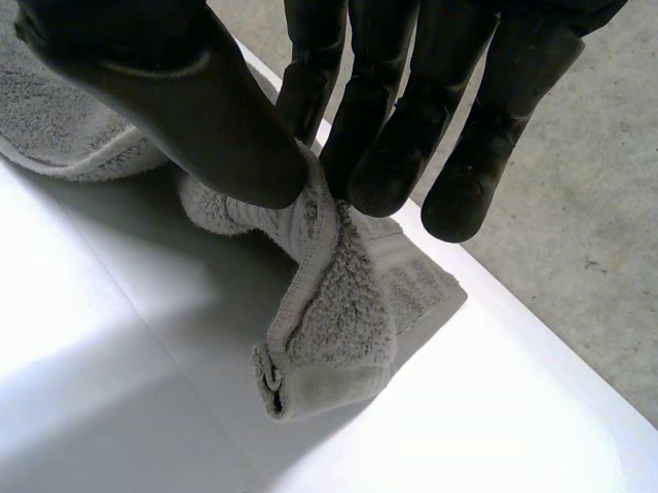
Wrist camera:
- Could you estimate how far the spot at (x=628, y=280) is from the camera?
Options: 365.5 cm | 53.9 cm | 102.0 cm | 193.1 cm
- 53.9 cm
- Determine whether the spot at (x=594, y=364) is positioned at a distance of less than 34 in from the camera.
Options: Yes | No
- Yes
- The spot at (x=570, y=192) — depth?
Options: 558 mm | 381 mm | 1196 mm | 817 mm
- 558 mm
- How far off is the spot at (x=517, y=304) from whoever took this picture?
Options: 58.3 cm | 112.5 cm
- 58.3 cm
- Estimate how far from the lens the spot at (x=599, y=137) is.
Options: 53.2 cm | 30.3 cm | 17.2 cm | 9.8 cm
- 53.2 cm
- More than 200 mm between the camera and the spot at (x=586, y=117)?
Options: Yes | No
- Yes
